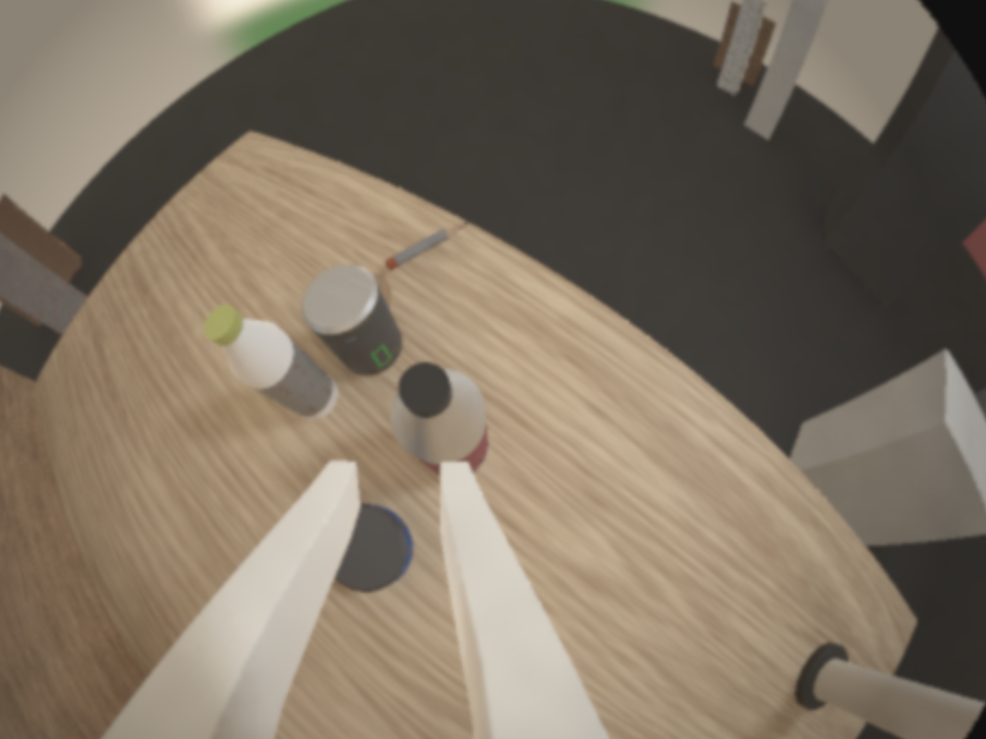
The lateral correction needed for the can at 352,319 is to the left.
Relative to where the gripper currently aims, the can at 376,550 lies 1.7 inches to the left and 6.7 inches down.
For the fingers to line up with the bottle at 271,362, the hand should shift 4.8 inches to the left.
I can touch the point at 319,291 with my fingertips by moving 3.7 inches to the left, 2.0 inches up and 9.8 inches forward.
